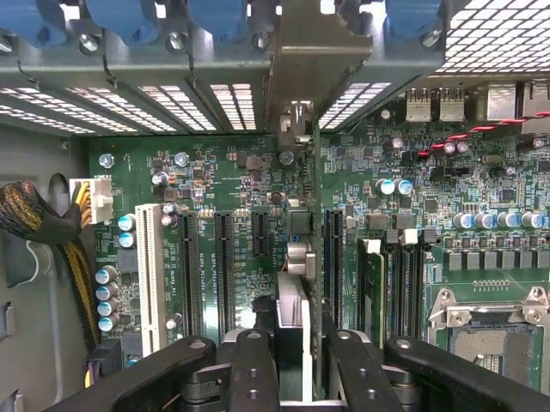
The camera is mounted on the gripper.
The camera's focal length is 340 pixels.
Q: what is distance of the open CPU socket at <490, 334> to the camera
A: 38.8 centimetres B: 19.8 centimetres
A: B
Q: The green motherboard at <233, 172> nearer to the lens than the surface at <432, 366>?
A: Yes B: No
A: B
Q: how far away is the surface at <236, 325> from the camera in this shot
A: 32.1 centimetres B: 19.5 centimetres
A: B
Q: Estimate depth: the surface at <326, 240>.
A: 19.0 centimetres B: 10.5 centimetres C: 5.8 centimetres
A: A
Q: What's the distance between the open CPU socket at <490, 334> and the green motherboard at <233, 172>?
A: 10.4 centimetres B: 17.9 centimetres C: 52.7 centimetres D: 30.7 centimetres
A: B
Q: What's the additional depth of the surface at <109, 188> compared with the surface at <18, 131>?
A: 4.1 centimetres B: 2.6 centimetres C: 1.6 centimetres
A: A
